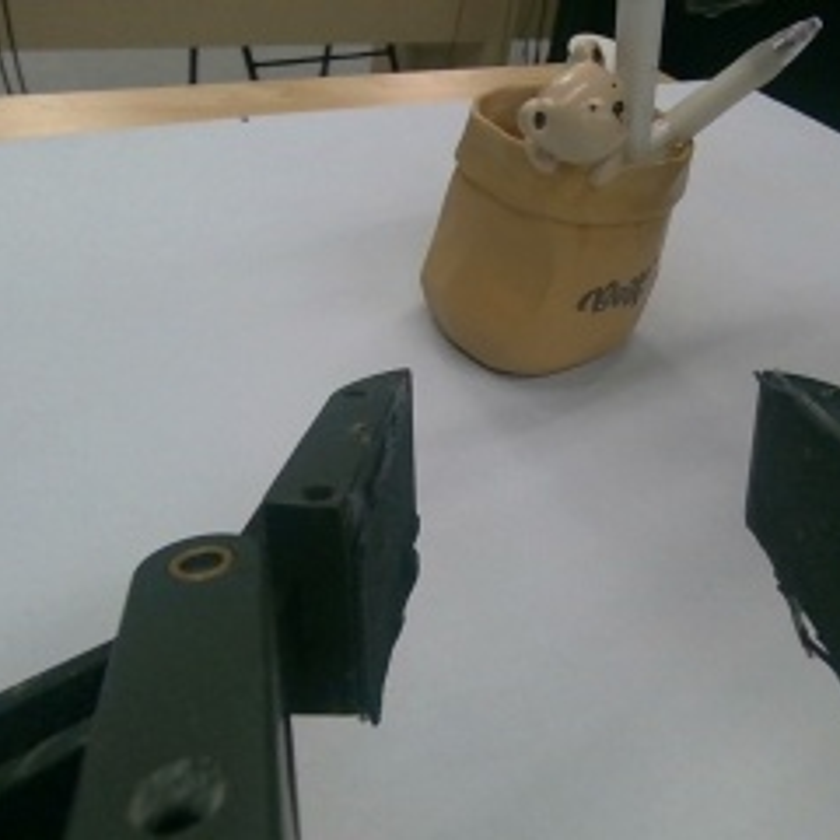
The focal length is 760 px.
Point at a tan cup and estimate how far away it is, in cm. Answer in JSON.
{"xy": [547, 246], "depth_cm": 23.4}
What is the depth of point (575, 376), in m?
0.276
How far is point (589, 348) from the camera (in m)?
0.265
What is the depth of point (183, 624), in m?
0.063
